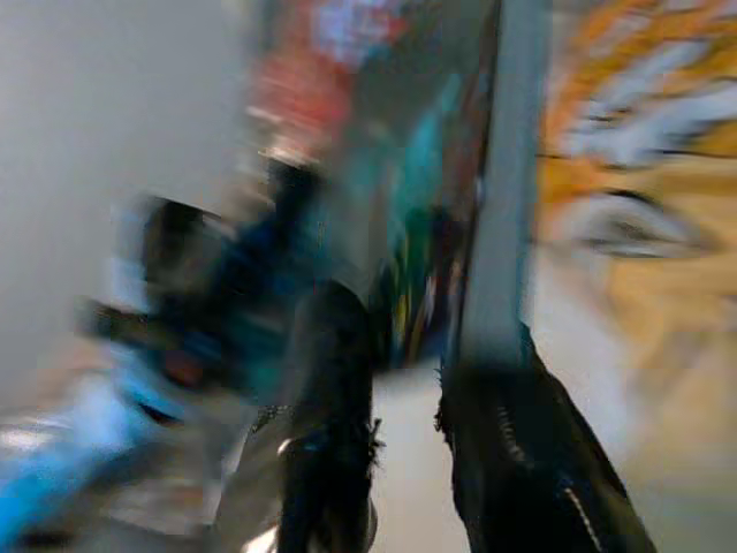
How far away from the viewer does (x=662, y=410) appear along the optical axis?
0.899 ft

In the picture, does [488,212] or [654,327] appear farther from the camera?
[654,327]

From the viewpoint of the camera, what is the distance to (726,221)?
0.978 ft

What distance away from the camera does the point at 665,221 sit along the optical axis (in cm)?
33.2

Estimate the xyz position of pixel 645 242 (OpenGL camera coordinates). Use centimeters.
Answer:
(20.7, 2.5, -34.5)

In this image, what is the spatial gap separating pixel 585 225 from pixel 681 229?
78 mm

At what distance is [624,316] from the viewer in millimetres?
340

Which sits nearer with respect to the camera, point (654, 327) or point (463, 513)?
point (463, 513)

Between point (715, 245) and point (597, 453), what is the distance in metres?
0.30

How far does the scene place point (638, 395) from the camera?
303 mm

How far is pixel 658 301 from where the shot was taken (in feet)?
1.00

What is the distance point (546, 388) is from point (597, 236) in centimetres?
36.1

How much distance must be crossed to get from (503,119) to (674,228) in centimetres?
31.7

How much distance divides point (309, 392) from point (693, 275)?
0.31 metres

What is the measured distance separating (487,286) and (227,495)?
48mm

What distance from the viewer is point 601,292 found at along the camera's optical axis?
0.37 metres

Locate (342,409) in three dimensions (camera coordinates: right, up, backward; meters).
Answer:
(-0.004, -0.019, -0.065)

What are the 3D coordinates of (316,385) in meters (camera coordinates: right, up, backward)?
(-0.008, -0.016, -0.067)

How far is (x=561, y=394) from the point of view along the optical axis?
0.07 m

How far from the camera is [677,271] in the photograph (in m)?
0.31
